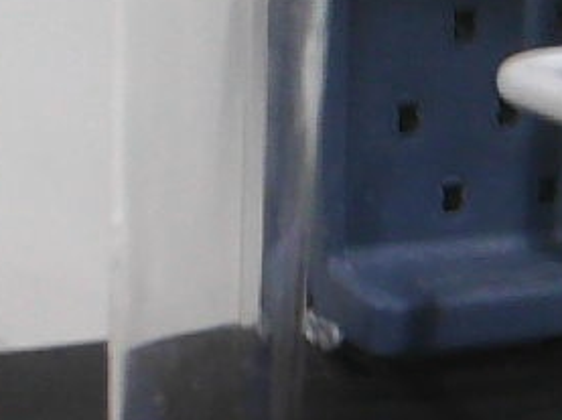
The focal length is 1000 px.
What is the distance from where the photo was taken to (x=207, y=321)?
0.091 meters

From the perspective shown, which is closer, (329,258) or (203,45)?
(203,45)

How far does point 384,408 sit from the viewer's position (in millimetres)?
552

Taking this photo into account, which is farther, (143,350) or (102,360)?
(102,360)

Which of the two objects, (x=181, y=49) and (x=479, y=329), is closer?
(x=181, y=49)

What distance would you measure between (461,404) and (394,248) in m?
0.132

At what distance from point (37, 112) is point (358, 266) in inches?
8.64

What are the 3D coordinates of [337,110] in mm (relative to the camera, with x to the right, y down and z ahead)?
(35, -61, 630)

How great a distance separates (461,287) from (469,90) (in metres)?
0.130

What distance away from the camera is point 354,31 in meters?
0.619

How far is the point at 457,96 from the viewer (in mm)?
651

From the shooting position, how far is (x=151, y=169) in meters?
0.087

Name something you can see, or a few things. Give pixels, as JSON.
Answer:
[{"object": "clear test tube", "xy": [205, 230]}]

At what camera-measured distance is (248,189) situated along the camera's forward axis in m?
0.089

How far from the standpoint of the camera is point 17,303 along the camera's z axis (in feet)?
2.066

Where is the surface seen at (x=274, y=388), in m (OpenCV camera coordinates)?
(-0.001, 0.017, 0.095)

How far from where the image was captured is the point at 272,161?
0.294 feet
